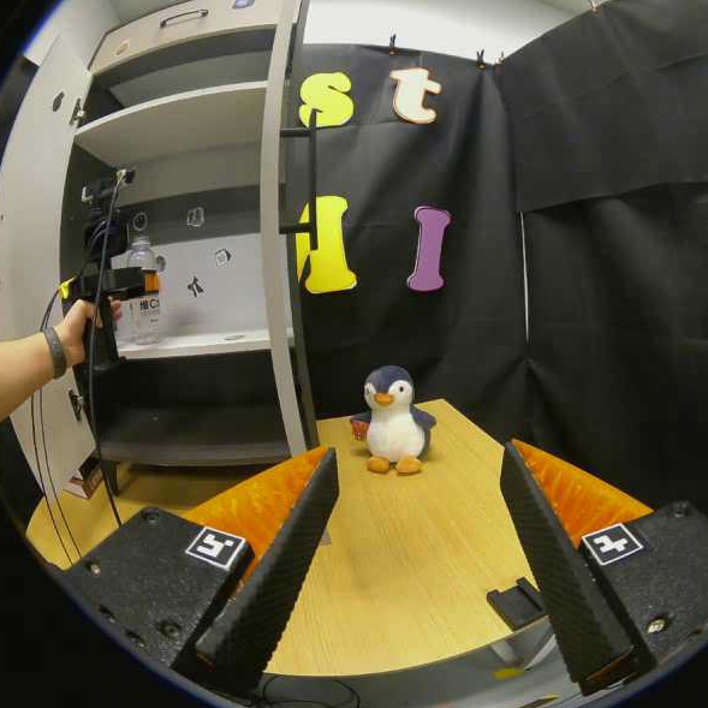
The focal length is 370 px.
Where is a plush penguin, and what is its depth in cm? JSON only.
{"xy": [394, 421], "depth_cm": 65.0}
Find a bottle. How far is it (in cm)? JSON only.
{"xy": [144, 322], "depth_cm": 46.9}
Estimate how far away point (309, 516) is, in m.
0.103
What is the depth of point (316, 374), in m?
1.048
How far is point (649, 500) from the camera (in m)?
0.813
